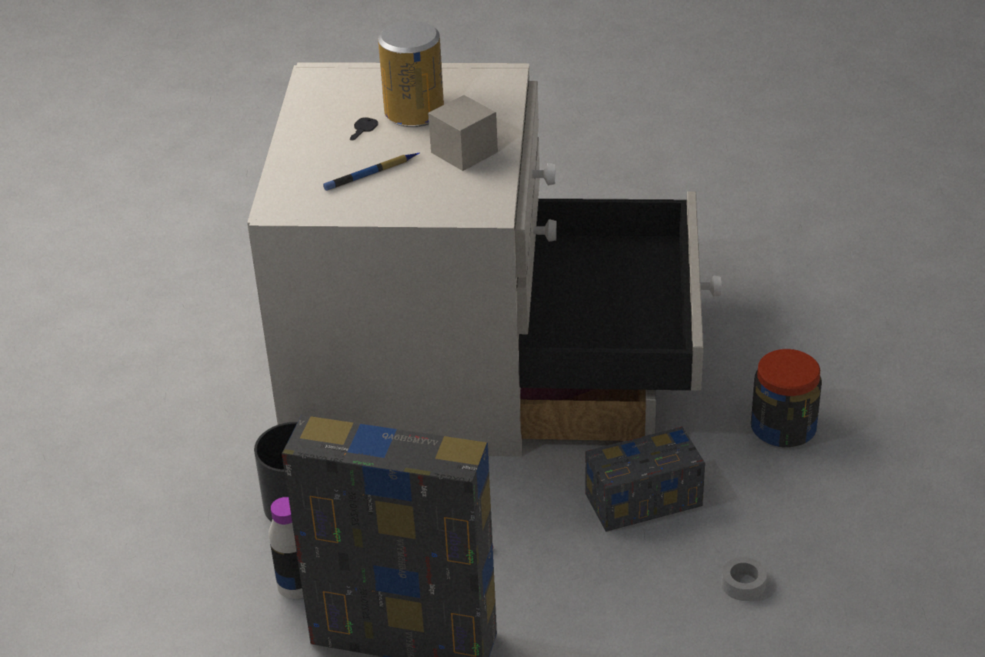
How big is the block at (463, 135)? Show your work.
Physical span ≈ 8.8 cm
Edges: (461, 96), (465, 168)
Apparent span = √((465 - 461)² + (168 - 96)²) = 72 px
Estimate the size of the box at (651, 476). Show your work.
Physical span ≈ 14.8 cm
Edges: (585, 493), (704, 463)
Apparent span = √((704 - 585)² + (493 - 463)²) = 123 px
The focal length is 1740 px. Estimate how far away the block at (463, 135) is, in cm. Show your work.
Distance from the camera = focal length × physical span / apparent span = 1740 × 8.8 / 72 = 212.7 cm
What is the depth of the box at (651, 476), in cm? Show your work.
Distance from the camera = focal length × physical span / apparent span = 1740 × 14.8 / 123 = 209.4 cm
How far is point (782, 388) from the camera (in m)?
2.101
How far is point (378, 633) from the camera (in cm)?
189.7
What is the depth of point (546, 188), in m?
2.624
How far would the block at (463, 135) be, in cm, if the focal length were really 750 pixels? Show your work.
Distance from the camera = focal length × physical span / apparent span = 750 × 8.8 / 72 = 91.7 cm
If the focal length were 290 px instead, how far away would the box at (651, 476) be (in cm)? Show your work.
Distance from the camera = focal length × physical span / apparent span = 290 × 14.8 / 123 = 34.9 cm
